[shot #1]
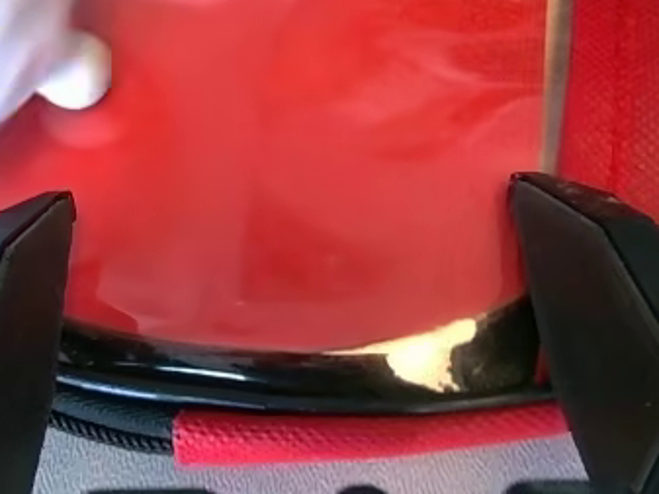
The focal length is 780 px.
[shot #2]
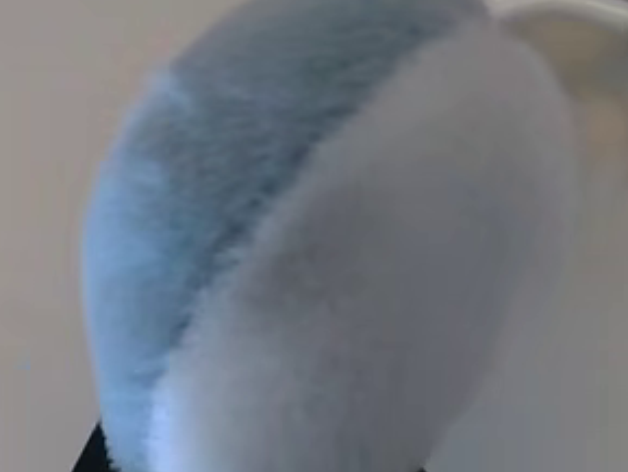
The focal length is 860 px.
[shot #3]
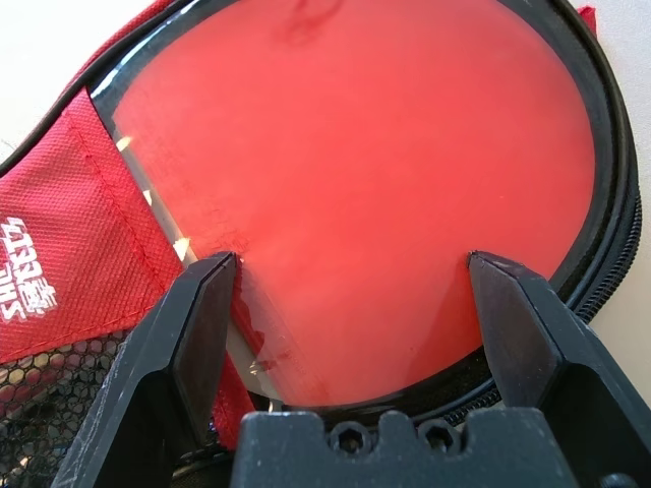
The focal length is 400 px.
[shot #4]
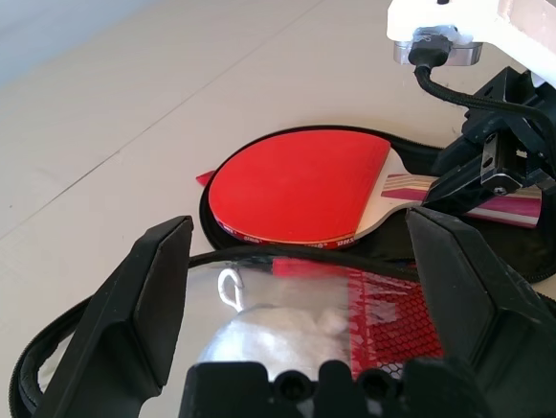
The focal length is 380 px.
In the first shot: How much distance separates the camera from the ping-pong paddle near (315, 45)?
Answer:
0.149 m.
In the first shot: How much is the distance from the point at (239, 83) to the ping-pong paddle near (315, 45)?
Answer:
0.017 m.
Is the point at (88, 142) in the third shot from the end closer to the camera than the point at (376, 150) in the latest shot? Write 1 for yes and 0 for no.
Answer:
1
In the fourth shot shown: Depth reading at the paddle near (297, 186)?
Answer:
0.300 m.
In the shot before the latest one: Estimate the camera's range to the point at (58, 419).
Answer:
0.100 m.
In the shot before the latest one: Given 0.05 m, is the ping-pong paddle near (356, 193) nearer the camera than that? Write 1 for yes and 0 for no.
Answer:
0
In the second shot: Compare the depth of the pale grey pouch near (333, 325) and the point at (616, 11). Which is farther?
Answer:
The point at (616, 11).
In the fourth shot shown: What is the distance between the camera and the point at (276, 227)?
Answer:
0.272 m.
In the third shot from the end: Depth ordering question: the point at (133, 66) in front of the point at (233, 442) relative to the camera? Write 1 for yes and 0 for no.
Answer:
0
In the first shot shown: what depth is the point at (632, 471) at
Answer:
0.089 m.
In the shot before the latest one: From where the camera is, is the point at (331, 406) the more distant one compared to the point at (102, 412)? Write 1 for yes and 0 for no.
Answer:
1
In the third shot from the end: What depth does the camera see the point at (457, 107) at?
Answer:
0.095 m.
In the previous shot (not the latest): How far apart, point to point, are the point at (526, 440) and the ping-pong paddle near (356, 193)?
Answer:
0.083 m.
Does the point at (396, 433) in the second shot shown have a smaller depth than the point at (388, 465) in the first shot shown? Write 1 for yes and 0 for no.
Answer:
1
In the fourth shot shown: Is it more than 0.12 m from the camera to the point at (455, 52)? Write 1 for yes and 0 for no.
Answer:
1
